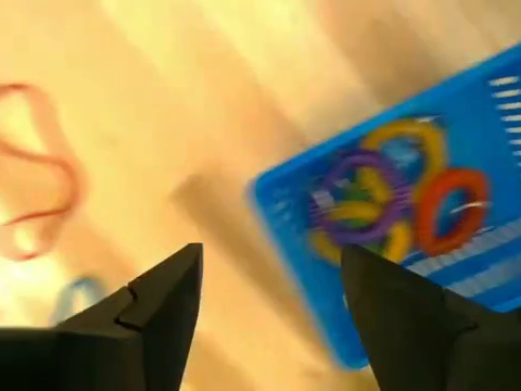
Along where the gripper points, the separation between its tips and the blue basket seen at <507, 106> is 10 cm.
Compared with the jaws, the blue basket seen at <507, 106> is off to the right.
